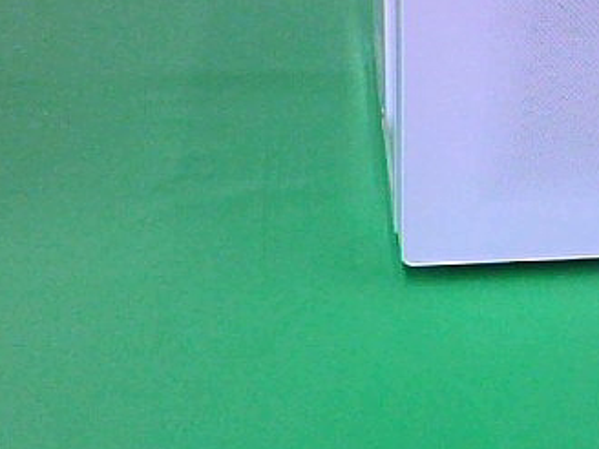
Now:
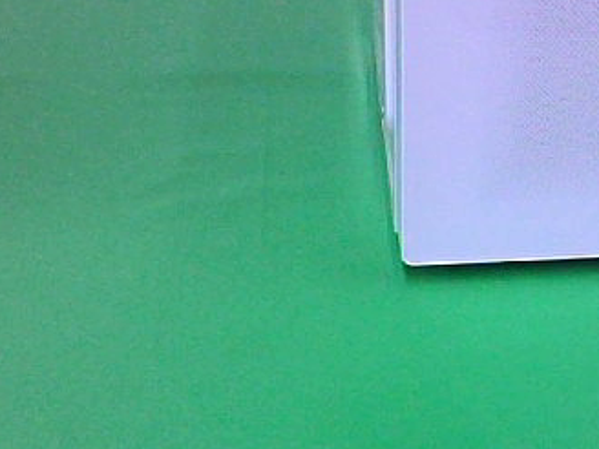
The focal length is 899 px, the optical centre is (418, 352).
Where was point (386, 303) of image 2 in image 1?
[386, 304]
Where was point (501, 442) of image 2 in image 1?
[501, 442]
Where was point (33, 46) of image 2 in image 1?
[34, 46]
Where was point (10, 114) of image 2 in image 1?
[10, 114]
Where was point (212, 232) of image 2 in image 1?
[213, 232]
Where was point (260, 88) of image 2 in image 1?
[260, 88]
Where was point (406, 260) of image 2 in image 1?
[406, 260]
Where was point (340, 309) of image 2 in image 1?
[340, 309]
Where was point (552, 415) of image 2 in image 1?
[552, 415]
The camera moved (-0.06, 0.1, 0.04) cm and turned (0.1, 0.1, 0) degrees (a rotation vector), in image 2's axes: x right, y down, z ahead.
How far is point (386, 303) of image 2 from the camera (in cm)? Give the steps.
In image 1: (386, 304)
Lens distortion: small
Corrected for the turn = (386, 304) rotated by (-0.1, -0.1, 0) degrees = (384, 306)
Parallax in y = 306 − 303 = 3 px, too small to triangulate
Depth by eye ≈ 55.1 cm
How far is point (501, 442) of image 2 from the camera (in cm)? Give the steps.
In image 1: (501, 442)
Lens distortion: small
Corrected for the turn = (501, 442) rotated by (-0.1, -0.1, 0) degrees = (499, 444)
Parallax in x = 499 − 501 = -2 px, too small to triangulate
Depth by eye ≈ 47.5 cm
